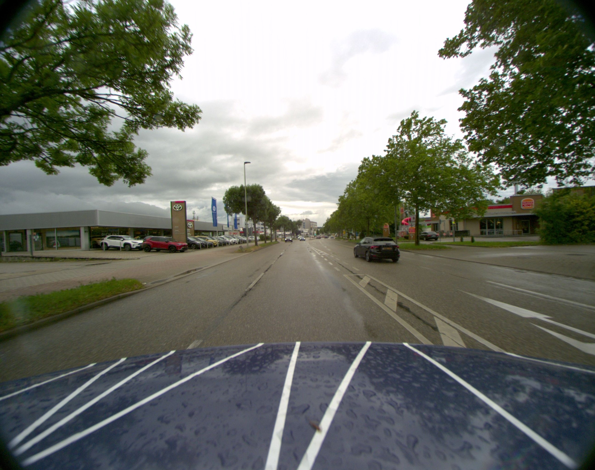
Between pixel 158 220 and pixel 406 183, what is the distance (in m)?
29.6

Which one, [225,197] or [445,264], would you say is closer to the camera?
[445,264]

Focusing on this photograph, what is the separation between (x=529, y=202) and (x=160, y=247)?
54.1m

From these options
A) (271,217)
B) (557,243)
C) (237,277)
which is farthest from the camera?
(271,217)

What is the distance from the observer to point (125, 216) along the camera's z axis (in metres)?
22.9

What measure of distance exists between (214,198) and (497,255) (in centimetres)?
3023

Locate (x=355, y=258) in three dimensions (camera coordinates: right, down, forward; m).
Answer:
(3.92, 1.49, 14.40)

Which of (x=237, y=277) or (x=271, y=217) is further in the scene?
(x=271, y=217)

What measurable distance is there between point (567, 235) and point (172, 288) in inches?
1079

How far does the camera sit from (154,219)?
27009 millimetres

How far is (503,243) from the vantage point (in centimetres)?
1899

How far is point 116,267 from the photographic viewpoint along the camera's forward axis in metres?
12.1

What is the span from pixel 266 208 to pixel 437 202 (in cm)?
2023

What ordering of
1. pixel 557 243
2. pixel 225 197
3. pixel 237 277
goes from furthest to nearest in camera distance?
pixel 225 197
pixel 557 243
pixel 237 277

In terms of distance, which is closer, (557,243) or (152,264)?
(152,264)

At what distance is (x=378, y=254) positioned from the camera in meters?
10.4

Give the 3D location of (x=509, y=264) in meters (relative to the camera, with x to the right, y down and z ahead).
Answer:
(10.81, 1.37, 10.71)

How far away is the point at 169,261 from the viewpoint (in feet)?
48.1

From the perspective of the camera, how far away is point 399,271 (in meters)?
9.59

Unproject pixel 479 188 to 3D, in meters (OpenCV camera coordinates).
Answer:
(17.43, -4.66, 20.09)

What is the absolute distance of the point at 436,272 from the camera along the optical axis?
921cm

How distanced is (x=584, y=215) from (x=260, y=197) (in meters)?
29.8

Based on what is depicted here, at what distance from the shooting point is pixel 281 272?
9762 millimetres
